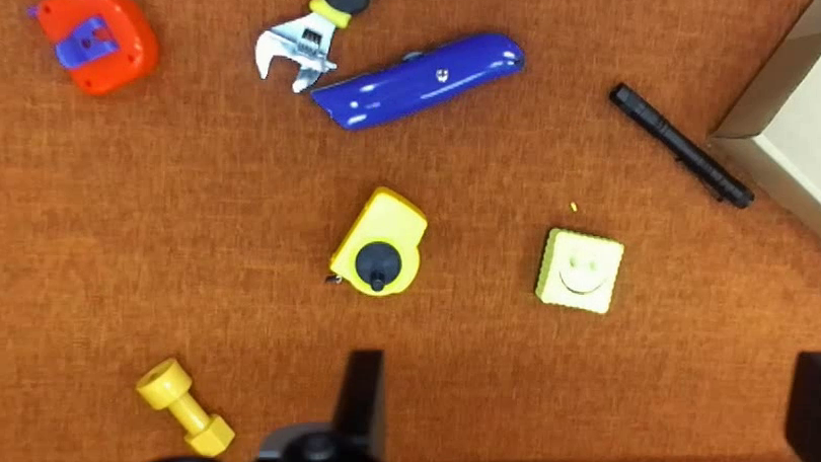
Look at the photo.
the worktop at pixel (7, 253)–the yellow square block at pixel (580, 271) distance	0.367 meters.
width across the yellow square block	0.054 meters.
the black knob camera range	0.472 meters.
